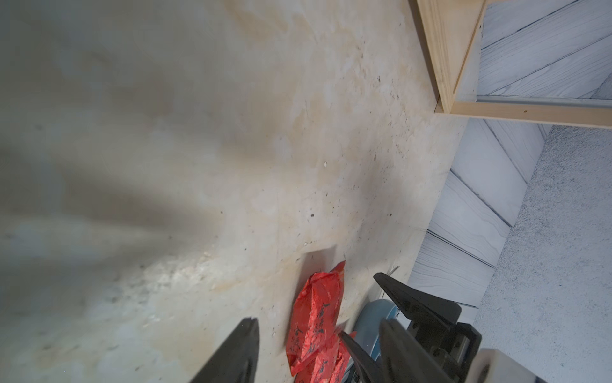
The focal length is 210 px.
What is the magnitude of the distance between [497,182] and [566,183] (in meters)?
0.15

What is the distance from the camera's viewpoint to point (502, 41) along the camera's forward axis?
19.37 inches

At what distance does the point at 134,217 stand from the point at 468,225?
82.5cm

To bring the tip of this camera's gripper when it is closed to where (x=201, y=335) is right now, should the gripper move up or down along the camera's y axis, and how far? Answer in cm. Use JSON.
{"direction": "down", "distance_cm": 2.2}

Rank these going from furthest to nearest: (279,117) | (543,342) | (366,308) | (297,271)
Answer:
(543,342), (366,308), (297,271), (279,117)

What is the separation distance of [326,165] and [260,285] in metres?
0.10

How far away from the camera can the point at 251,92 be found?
104 mm

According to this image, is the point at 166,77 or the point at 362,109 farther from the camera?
the point at 362,109

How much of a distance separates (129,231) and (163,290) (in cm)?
3.3

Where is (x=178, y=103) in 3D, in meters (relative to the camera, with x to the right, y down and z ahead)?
(-0.052, -0.036, 0.083)

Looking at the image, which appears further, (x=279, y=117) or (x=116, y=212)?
(x=279, y=117)

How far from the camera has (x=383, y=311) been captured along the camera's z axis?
0.37 meters

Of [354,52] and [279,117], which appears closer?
[279,117]

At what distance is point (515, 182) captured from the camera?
63.6 cm

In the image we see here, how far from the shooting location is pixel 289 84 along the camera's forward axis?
0.12 meters

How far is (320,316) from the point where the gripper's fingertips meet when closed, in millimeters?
101

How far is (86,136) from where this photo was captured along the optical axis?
0.219 feet

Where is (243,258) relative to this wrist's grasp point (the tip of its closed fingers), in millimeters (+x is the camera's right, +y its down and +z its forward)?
(-43, -18, 37)

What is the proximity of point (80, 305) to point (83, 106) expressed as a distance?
66 millimetres

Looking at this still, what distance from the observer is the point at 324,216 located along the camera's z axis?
0.19 metres

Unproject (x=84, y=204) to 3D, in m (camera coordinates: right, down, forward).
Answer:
(-0.076, 0.000, 0.071)

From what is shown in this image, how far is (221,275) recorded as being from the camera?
0.12 metres

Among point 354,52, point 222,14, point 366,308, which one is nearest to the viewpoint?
point 222,14

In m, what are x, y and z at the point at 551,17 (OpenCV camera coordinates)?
(0.469, -0.344, 0.423)

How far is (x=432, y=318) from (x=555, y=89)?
2.513ft

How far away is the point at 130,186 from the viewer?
7.9 cm

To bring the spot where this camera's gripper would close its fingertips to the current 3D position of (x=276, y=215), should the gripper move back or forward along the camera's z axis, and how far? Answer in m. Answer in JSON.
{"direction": "forward", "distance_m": 0.049}
